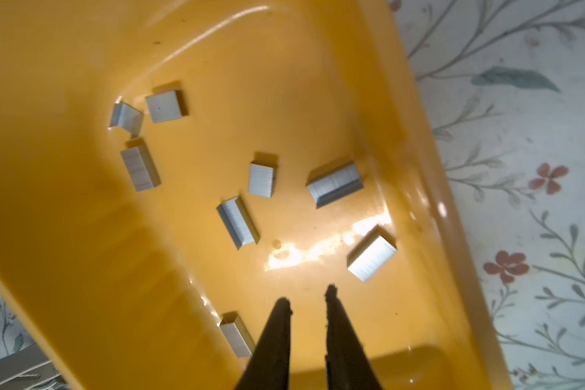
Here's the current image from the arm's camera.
- What's the sideways correction so the jaws line up with the yellow tray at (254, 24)?
A. 2.3 cm left B. 2.3 cm right
- A
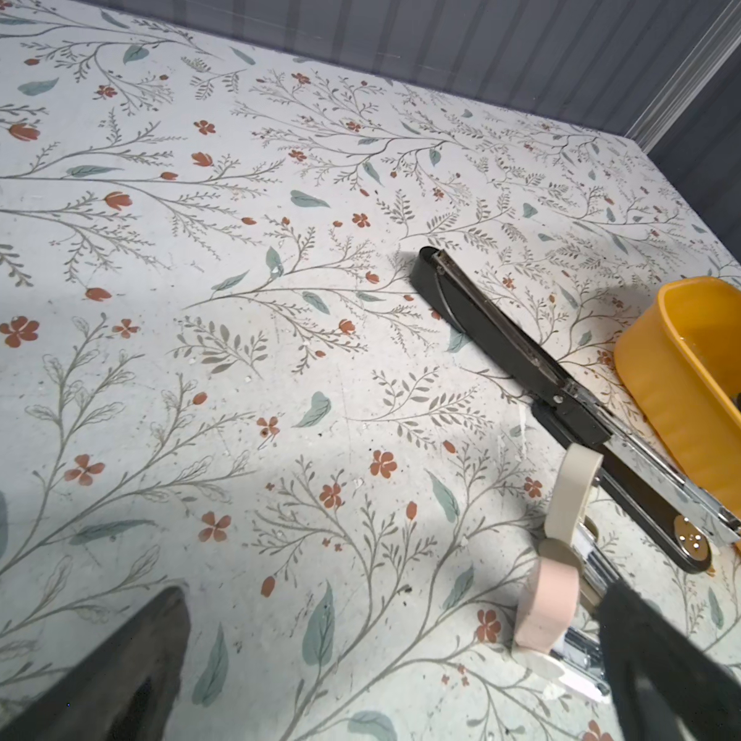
- What's the sideways correction so the jaws line up with the long black stapler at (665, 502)?
A. 19.5 cm left B. 19.5 cm right
- B
